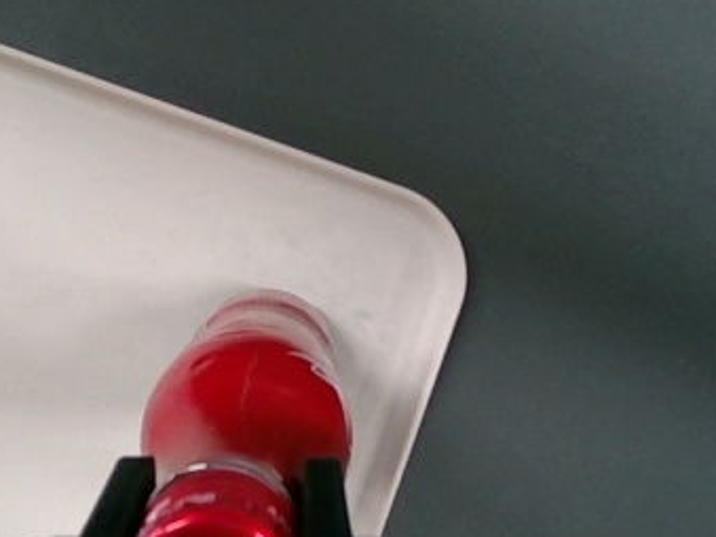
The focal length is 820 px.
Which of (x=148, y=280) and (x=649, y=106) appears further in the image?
(x=649, y=106)

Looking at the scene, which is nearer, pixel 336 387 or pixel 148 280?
pixel 336 387

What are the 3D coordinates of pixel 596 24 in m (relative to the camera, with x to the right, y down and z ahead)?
(0.096, -0.099, 0.336)

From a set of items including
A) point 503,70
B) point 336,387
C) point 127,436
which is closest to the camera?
point 336,387

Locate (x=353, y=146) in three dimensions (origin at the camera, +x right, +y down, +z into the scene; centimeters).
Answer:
(-0.2, -4.8, 32.2)

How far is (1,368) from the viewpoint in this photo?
0.303 meters

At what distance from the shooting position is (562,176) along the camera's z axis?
334mm

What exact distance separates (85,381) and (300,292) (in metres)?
0.090

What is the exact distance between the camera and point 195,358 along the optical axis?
0.181 meters

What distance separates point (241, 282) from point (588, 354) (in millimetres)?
140

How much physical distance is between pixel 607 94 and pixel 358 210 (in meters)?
0.112

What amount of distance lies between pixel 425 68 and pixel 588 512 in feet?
0.612

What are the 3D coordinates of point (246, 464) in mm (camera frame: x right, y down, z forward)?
(-19, 32, 135)

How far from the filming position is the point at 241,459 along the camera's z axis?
0.449ft

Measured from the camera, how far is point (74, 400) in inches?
12.09

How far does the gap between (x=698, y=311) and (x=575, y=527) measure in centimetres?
9.9

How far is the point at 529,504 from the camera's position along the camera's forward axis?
1.091ft

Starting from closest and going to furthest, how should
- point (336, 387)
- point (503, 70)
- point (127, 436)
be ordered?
point (336, 387), point (127, 436), point (503, 70)

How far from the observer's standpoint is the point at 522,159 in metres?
0.332

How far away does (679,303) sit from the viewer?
0.341 meters

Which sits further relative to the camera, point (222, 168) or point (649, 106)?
point (649, 106)

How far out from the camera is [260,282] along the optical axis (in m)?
0.317

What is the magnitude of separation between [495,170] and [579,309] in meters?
0.065
